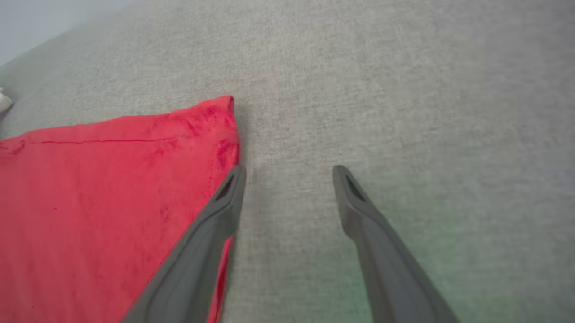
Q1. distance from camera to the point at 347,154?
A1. ~11.0 cm

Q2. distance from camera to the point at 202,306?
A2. ~6.1 cm

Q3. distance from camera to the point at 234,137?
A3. ~12.5 cm

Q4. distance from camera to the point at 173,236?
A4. ~11.5 cm

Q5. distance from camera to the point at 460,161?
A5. ~9.8 cm

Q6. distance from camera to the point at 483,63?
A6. ~11.0 cm

